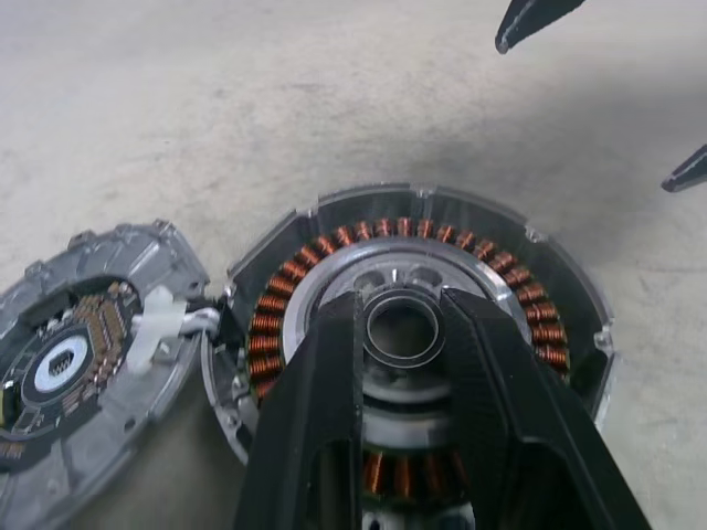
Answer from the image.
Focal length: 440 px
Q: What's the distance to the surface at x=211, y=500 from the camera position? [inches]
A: Maybe 3.4 in.
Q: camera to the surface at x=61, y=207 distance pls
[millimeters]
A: The camera is 145 mm from the surface at x=61, y=207.
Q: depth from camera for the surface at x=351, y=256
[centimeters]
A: Roughly 11.0 cm.
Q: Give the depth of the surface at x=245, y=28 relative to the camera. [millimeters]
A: It's about 228 mm away.
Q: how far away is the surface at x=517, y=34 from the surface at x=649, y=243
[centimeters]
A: It's about 7.4 cm.
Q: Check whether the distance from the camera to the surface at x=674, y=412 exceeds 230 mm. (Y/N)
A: N
